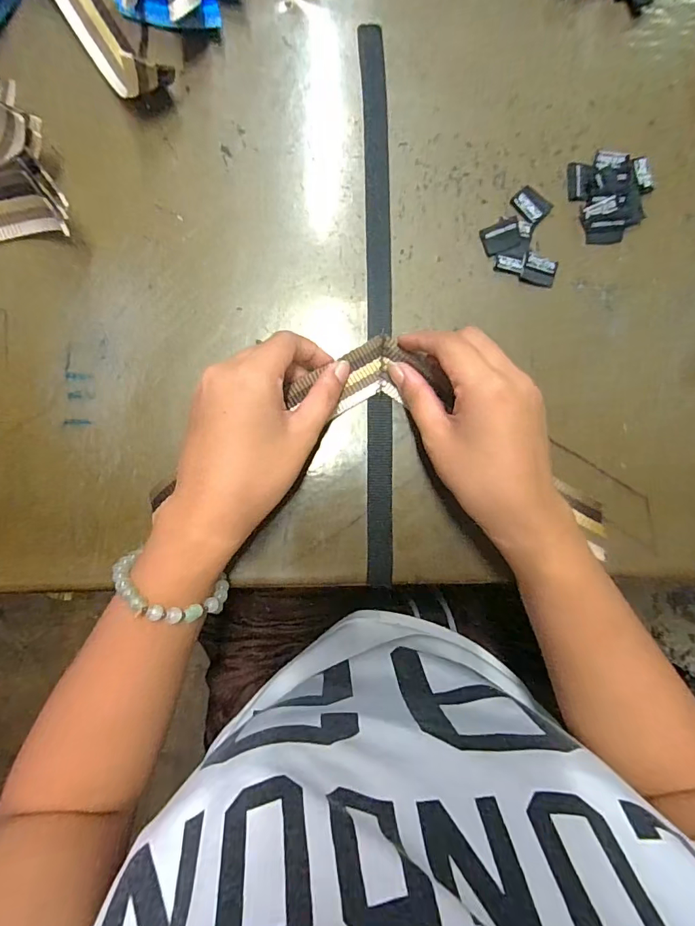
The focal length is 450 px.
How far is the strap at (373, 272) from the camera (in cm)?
29.8
